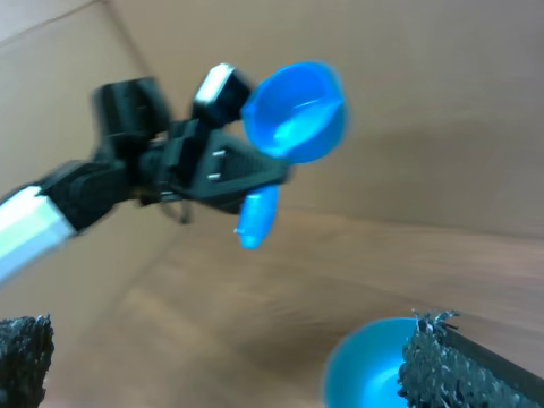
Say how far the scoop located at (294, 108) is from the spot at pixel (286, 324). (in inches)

17.7 in.

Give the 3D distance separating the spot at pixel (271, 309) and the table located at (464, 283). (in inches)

13.0 in.

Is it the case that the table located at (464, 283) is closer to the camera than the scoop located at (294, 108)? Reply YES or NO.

NO.

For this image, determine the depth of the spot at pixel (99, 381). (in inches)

30.5 in.

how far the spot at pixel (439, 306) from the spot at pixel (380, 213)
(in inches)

9.5 in.

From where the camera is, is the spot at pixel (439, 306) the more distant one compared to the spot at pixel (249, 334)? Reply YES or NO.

NO.

